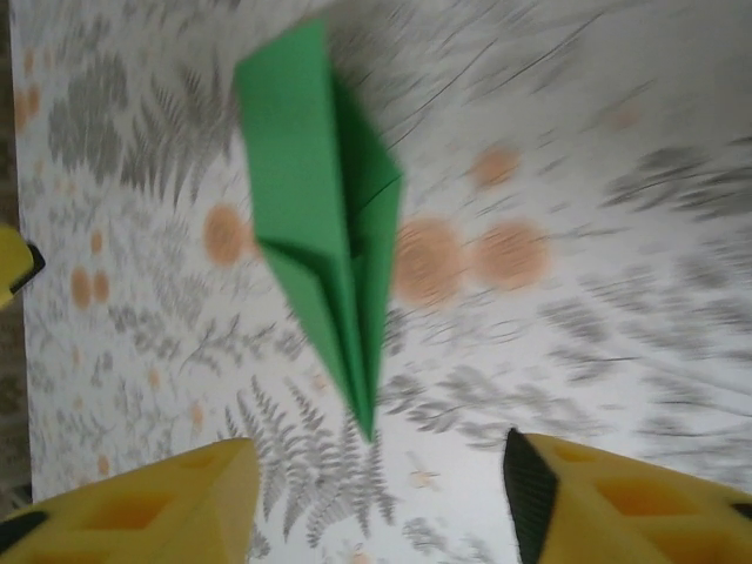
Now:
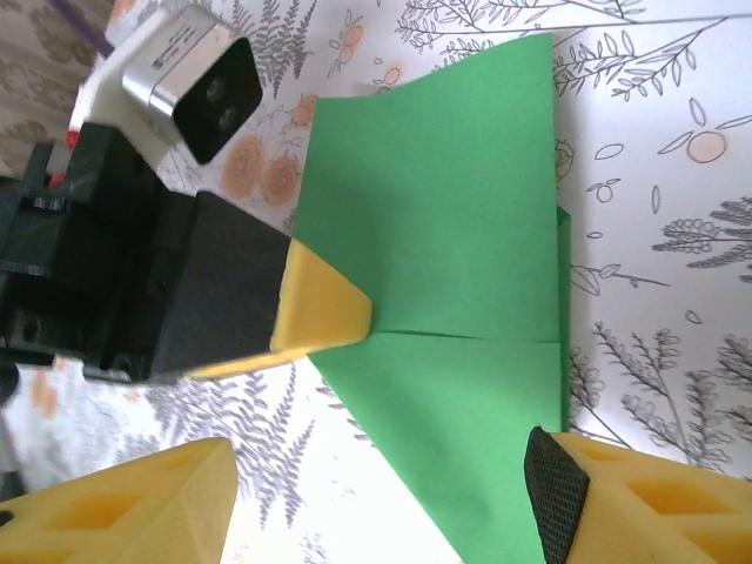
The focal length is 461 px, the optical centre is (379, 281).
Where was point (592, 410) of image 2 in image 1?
[603, 342]
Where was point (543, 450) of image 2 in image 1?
on the gripper
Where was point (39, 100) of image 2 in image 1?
out of view
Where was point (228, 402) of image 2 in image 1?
[292, 442]
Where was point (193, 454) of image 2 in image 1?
on the gripper
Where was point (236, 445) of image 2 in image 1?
[315, 476]
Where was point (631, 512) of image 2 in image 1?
on the gripper
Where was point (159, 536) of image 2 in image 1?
on the gripper
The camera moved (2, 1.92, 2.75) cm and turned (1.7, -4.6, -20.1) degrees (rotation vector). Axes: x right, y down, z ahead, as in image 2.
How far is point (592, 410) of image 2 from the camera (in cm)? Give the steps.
Match in image 1: (603, 342)
Lens distortion: small
Without the rotation = (603, 342) rotated by (-1.7, 4.6, 20.1) degrees = (612, 442)
Shift in y = 442 - 410 = 32 px
Pixels from centre = 442 - 281 = 161 px
Depth = (focal length * move down - pixels from centre * move ahead) / shift = (461 * 1.92 - 161 * 2.75) / 32 = (885.12 - 442.75) / 32 = 442.37 / 32 = 13.8 cm
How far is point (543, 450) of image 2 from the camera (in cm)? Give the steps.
Match in image 1: it moves with the camera, so can't triangulate
Depth ≈ 8.6 cm
